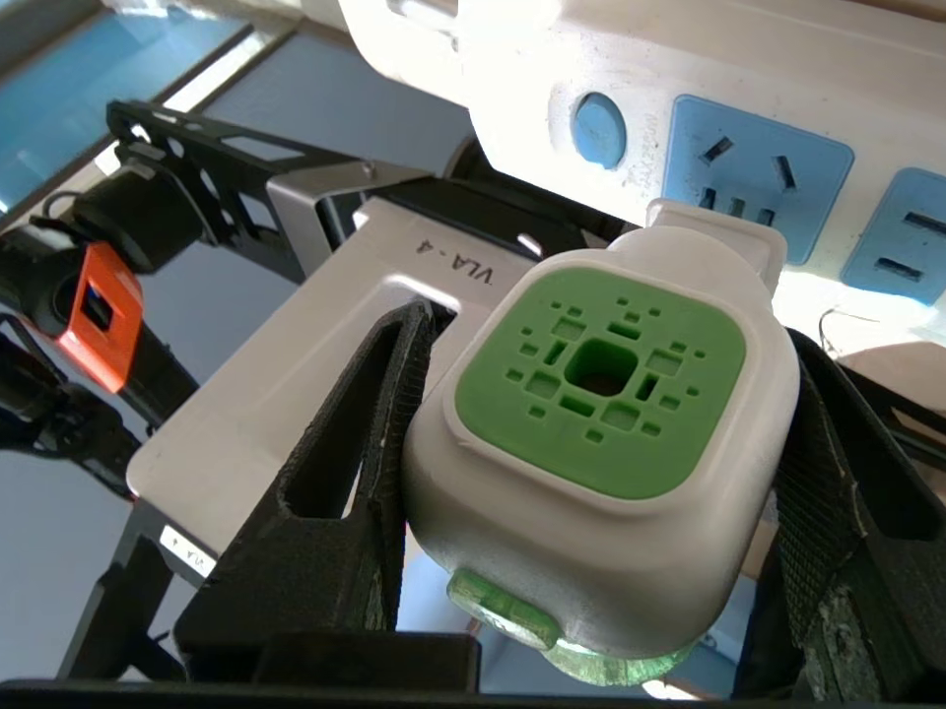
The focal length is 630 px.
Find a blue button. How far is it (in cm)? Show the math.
Pixel: (596, 121)
Edge pixels: (573, 119), (625, 140)
Apparent size = sqrt((625 - 573)^2 + (140 - 119)^2) = 56 px
Actual size: about 1.4 cm
Distance = focal length * actual size / apparent size = 630 * 1.4 / 56 = 15.8 cm
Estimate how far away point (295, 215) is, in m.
0.519
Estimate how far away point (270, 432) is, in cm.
36.9
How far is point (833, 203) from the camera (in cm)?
13.0
